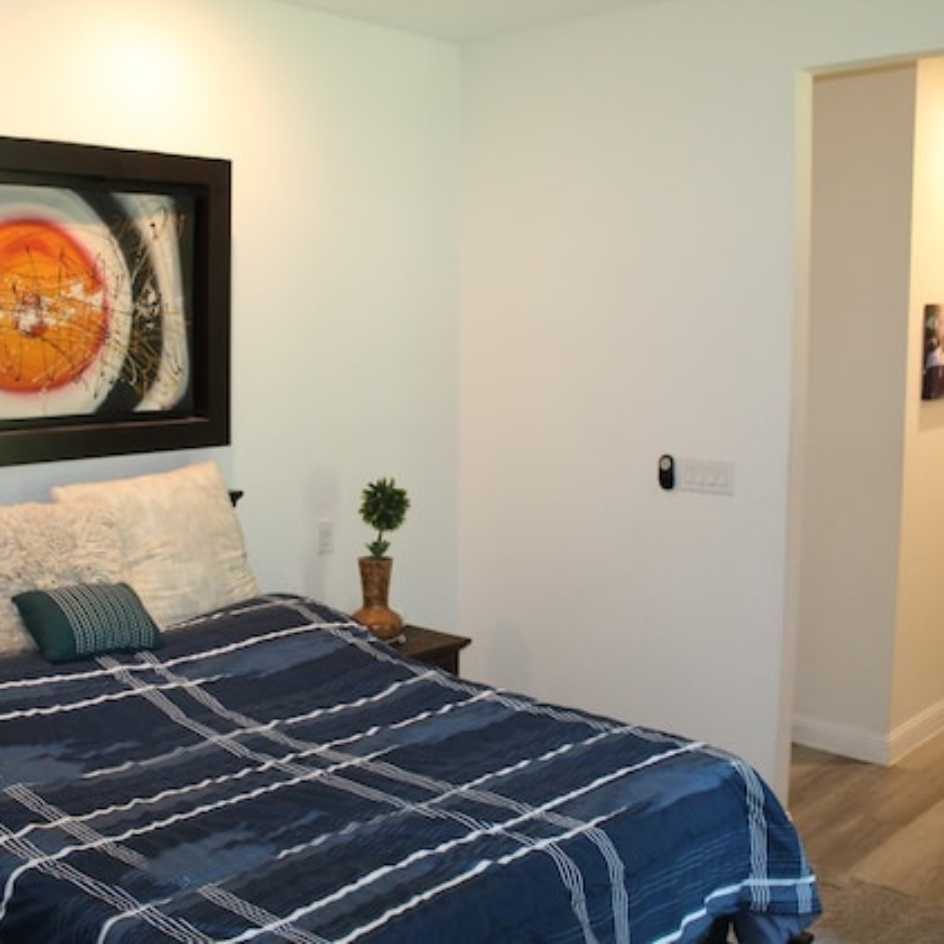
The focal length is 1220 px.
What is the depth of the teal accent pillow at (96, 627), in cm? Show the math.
Edge pixels: (24, 629), (149, 613)
Actual size ≈ 31.0 cm
Apparent size = √((149 - 24)² + (629 - 613)²) = 126 px
Distance = focal length × actual size / apparent size = 1220 × 31.0 / 126 = 300.2 cm
